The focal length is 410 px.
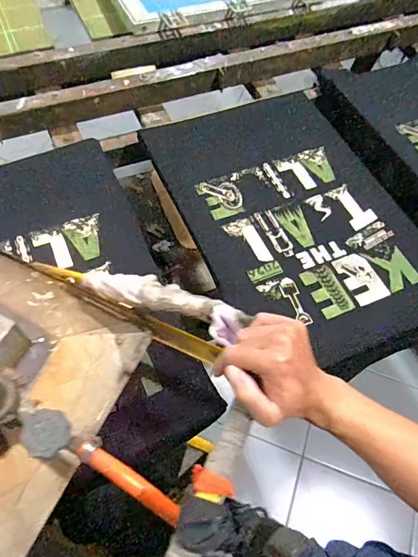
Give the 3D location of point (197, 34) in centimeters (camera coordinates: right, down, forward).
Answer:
(-2.5, -56.6, 97.5)

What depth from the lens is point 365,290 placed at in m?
0.71

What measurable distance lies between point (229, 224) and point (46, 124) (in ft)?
1.47

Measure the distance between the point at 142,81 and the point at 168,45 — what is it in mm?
151

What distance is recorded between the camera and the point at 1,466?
43.9 centimetres

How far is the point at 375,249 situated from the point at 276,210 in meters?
0.19

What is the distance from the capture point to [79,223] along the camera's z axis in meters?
0.73

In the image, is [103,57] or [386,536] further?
[386,536]

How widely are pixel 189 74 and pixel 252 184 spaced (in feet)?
0.98

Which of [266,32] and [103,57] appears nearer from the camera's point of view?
[103,57]

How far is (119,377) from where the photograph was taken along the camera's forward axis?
0.54 m

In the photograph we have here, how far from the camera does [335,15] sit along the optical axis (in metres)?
1.10

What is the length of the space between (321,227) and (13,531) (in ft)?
2.14

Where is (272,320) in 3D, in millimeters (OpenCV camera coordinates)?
(66, 45, 423)

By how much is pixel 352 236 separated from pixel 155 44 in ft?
2.09

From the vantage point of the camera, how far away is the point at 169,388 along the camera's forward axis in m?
0.61

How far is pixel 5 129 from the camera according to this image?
82.2 cm

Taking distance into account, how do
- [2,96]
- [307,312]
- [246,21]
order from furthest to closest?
[246,21] > [2,96] > [307,312]

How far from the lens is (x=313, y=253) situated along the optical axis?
0.74 m

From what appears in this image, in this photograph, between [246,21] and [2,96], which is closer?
[2,96]

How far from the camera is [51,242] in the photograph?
709 millimetres

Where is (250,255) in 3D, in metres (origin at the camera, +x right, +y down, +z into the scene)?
(0.074, -0.038, 0.731)

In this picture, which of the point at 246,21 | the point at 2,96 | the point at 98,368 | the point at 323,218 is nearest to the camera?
the point at 98,368
